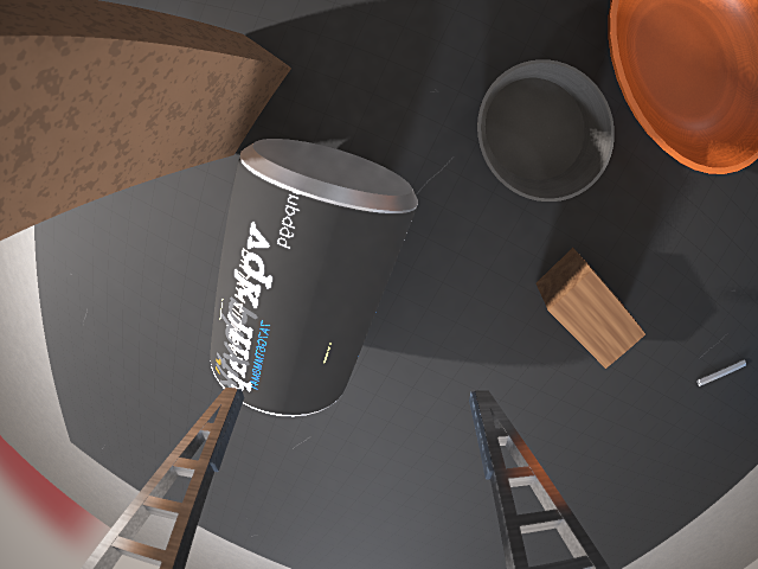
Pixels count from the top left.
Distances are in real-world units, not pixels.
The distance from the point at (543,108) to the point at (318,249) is 12.1 cm.
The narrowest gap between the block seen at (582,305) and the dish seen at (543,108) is 3.3 cm.
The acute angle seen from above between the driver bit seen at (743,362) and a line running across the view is 22 deg.
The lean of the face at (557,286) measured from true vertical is 0 deg.
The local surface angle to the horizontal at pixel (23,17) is 90 deg.
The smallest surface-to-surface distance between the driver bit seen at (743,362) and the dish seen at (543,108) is 17.7 cm.
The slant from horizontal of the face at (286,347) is 15 deg.
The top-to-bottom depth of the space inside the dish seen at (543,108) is 2.3 cm.
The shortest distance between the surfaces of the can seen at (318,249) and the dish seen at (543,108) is 3.2 cm.
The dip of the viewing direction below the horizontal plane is 63 deg.
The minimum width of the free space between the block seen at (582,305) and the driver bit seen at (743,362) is 9.7 cm.
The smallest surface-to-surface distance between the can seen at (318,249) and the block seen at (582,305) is 7.4 cm.
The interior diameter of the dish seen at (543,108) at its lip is 5.7 cm.
